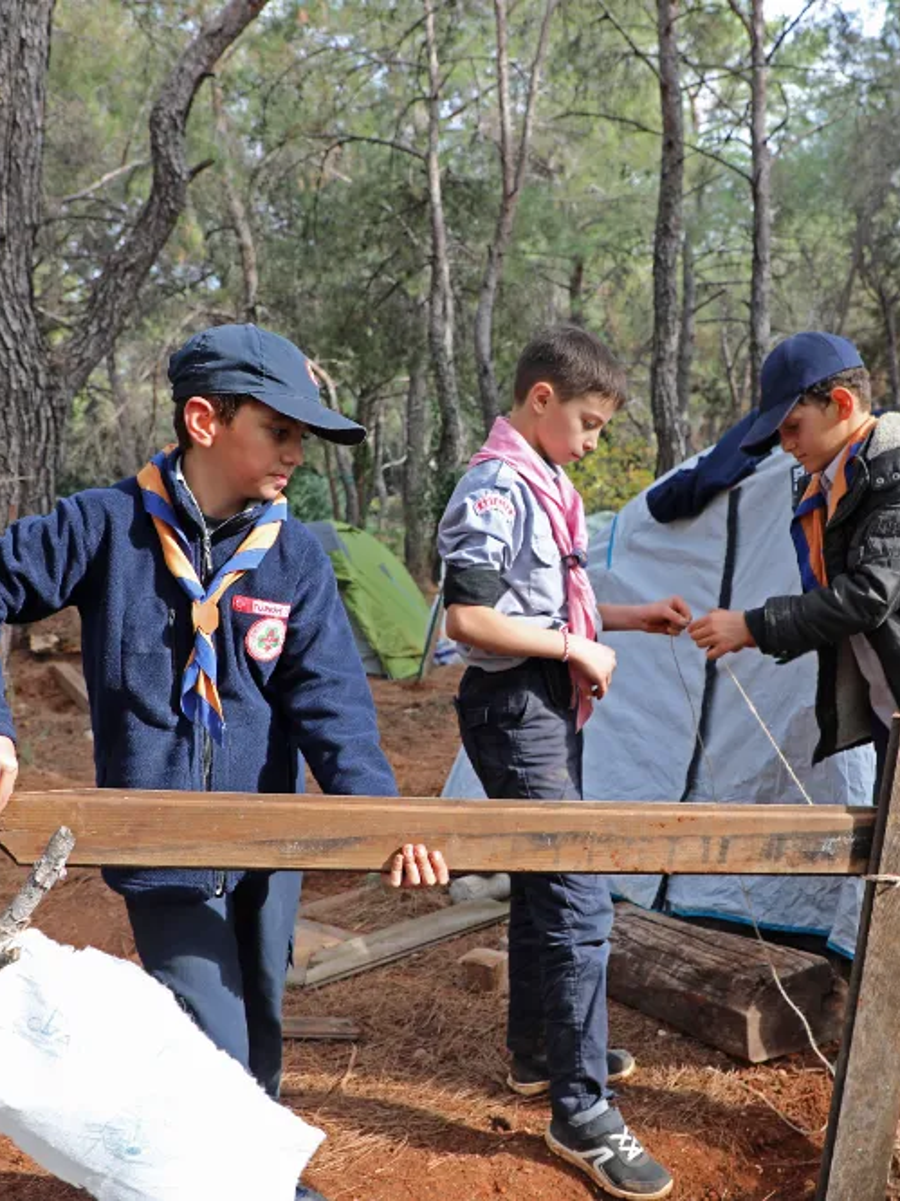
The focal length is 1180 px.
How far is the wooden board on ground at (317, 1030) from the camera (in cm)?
333.6
